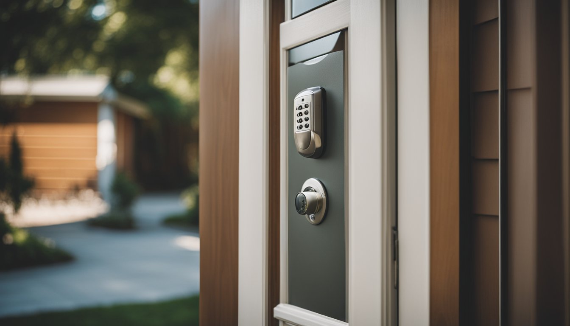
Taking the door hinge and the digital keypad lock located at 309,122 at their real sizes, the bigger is the digital keypad lock.
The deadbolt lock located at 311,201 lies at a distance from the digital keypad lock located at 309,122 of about 5.4 in.
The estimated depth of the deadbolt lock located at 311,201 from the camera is 32.2 in.
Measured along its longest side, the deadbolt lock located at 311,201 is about 3.2 in.
